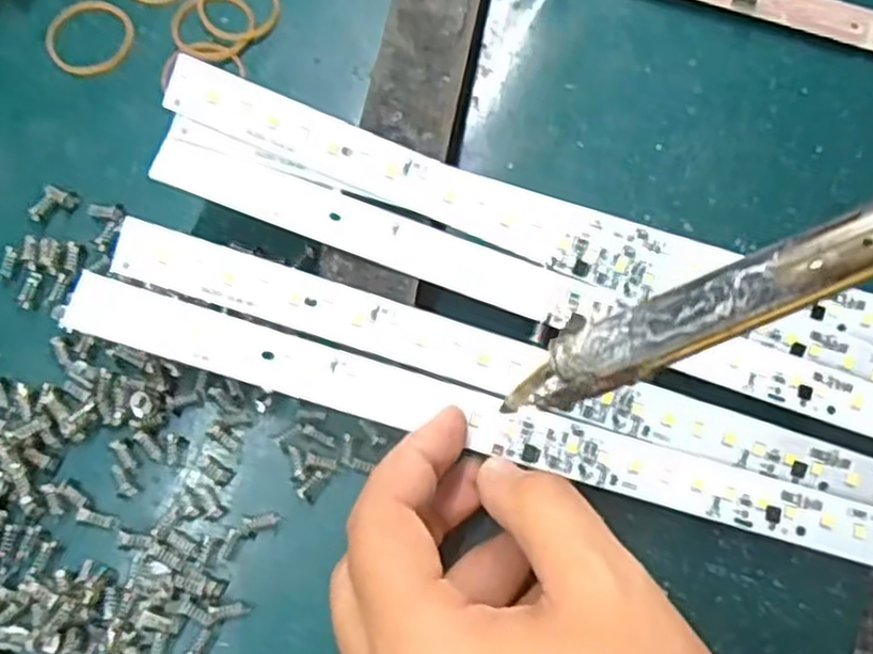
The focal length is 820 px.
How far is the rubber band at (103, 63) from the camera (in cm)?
30.9
